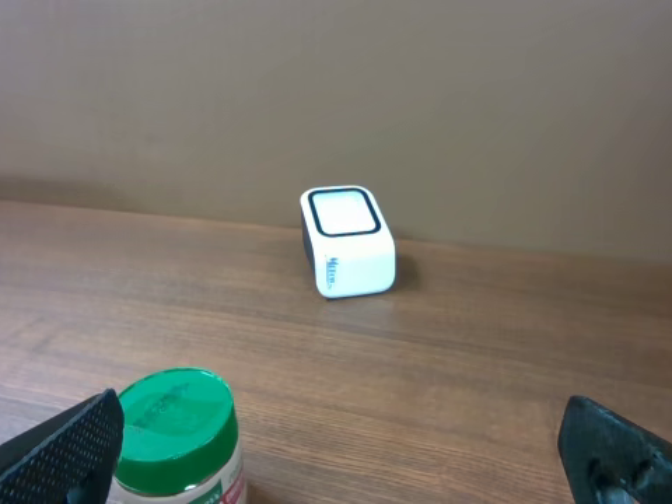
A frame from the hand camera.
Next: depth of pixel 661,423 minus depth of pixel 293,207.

-33 cm.

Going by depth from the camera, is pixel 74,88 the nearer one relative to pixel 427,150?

No.

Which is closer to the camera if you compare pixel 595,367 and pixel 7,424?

Pixel 7,424.

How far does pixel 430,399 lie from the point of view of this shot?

36 cm.

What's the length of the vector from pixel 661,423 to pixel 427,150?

38 cm.

